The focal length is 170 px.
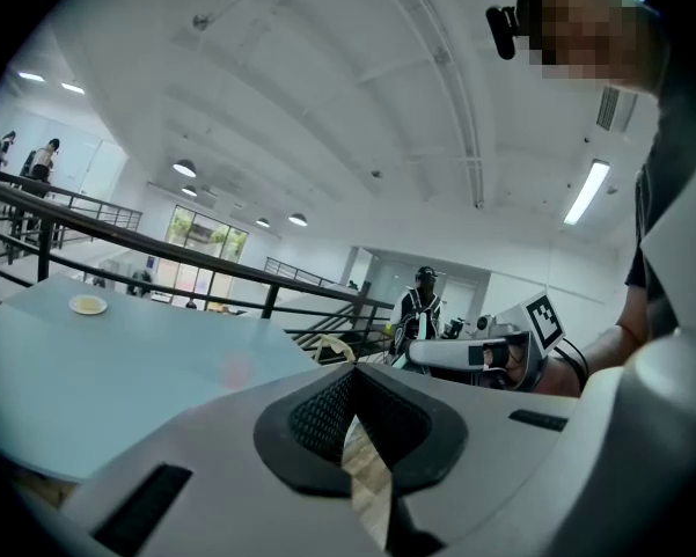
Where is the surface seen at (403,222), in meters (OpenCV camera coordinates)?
(1.353, -1.360, 4.032)

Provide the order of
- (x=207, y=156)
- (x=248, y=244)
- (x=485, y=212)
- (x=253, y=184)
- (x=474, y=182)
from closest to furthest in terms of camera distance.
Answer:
1. (x=474, y=182)
2. (x=485, y=212)
3. (x=207, y=156)
4. (x=253, y=184)
5. (x=248, y=244)

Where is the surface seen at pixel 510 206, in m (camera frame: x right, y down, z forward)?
(3.218, -1.424, 2.555)

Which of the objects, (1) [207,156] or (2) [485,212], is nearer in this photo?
(2) [485,212]

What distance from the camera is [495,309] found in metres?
2.50

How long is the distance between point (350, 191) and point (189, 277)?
6.82 metres

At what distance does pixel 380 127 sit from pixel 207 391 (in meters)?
3.64

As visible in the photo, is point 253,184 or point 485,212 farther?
point 253,184

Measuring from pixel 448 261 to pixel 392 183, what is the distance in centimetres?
229.0

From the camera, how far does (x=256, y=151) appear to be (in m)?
3.61

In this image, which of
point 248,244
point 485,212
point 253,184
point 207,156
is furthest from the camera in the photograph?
point 248,244

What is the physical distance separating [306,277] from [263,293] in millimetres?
1629

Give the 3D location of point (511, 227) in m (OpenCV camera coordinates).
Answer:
(3.131, -0.972, 2.533)

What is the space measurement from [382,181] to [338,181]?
124.3 cm

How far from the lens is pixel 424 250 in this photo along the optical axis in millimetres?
3603

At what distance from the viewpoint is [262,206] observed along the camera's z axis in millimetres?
6485

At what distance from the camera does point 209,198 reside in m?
5.08

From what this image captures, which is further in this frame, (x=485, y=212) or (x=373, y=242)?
(x=373, y=242)

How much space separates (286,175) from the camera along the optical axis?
4.53 m

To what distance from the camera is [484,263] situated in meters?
2.78

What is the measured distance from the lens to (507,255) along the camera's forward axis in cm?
252.2

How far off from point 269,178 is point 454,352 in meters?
6.27

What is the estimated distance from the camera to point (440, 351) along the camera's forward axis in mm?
155
